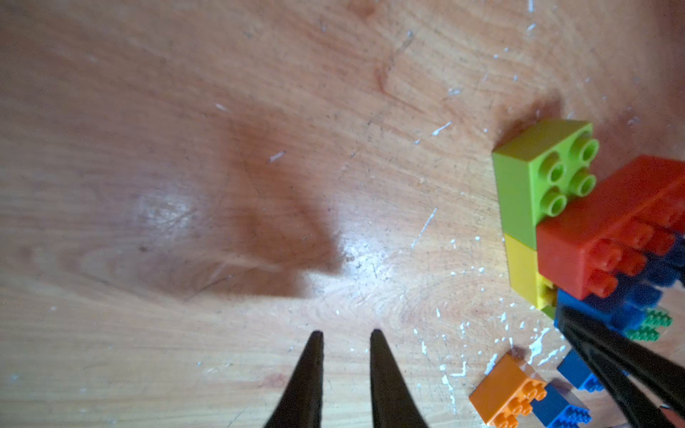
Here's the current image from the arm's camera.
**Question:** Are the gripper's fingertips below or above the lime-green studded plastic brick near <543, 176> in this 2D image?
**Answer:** Below

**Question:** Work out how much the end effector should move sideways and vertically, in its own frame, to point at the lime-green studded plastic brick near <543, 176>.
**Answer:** 3.3 in to the right, then 2.1 in up

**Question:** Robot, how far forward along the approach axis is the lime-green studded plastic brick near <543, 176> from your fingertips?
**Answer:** Around 1.3 in

